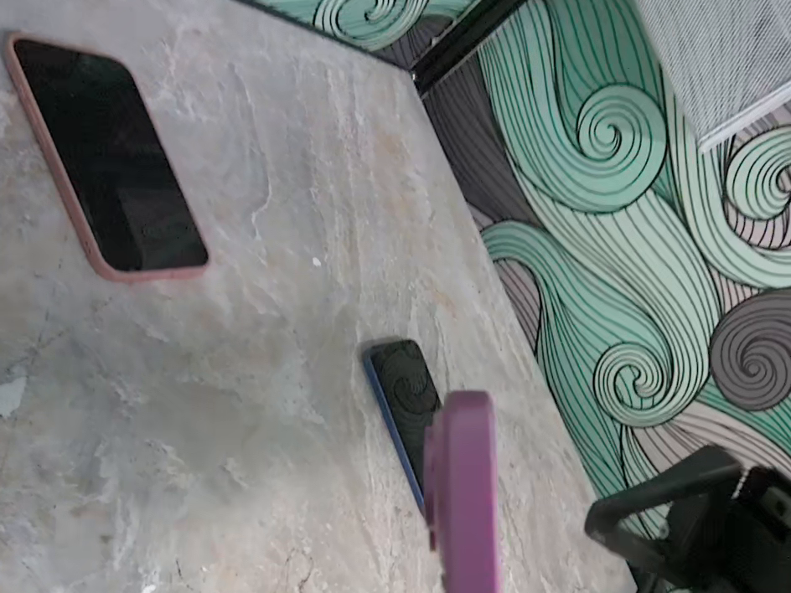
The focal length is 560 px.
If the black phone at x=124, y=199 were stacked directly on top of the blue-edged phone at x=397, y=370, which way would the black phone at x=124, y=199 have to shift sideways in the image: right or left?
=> right
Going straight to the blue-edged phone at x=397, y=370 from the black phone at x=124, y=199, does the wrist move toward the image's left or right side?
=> right
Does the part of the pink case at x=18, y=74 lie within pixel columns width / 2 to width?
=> no
